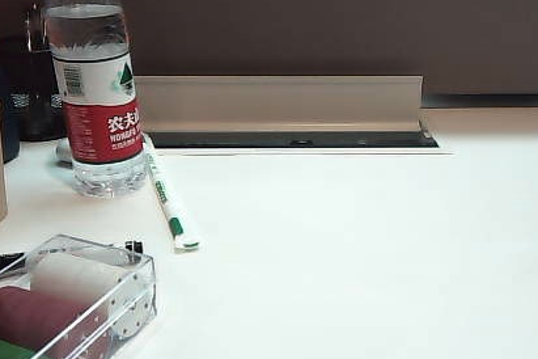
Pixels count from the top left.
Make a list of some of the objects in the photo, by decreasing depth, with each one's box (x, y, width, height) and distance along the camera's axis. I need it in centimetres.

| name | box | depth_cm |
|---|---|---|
| white green pen | [143, 134, 57, 116] | 48.1 |
| thread spool | [30, 253, 122, 86] | 35.4 |

